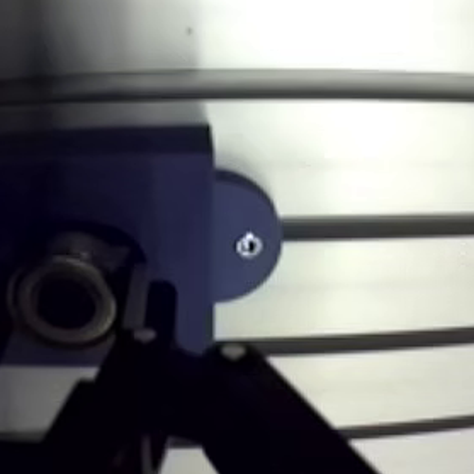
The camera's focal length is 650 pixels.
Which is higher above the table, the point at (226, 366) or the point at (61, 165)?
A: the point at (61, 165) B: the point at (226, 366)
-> B
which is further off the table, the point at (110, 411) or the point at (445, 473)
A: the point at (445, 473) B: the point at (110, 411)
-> B
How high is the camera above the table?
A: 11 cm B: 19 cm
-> B
